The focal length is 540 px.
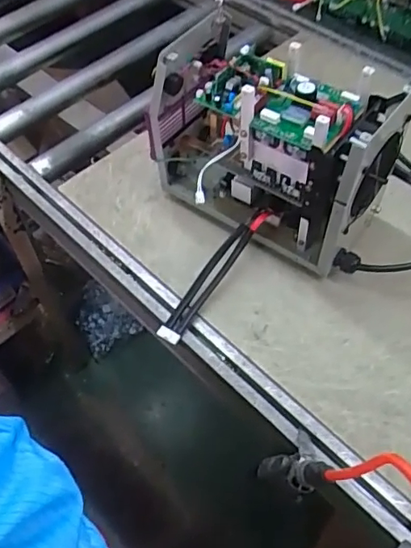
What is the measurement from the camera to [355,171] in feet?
1.905

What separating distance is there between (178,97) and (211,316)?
303 mm

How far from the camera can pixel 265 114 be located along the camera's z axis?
641 millimetres

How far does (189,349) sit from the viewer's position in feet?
2.278

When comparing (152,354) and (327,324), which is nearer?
(327,324)

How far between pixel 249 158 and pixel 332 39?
516 millimetres

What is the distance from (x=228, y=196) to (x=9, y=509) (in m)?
0.577

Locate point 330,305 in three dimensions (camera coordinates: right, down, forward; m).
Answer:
(0.164, 0.041, 0.707)

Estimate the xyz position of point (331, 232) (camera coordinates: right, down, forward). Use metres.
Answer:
(0.152, -0.051, 0.652)

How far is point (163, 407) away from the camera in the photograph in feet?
4.547

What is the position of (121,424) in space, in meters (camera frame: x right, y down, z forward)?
(-0.215, 0.386, 1.364)

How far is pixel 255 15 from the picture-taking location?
1.146 metres

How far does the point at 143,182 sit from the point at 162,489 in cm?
78.1

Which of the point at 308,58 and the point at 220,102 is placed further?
the point at 308,58

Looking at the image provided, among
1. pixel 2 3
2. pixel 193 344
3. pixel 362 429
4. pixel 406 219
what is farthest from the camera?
pixel 2 3

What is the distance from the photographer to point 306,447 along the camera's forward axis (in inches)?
24.13

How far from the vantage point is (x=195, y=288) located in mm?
719

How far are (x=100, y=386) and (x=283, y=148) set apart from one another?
3.169 ft

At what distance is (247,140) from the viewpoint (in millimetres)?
668

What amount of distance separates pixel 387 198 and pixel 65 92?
2.124 ft

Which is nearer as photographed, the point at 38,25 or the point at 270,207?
the point at 270,207

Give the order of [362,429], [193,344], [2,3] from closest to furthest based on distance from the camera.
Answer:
[362,429] → [193,344] → [2,3]

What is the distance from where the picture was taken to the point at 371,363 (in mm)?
654
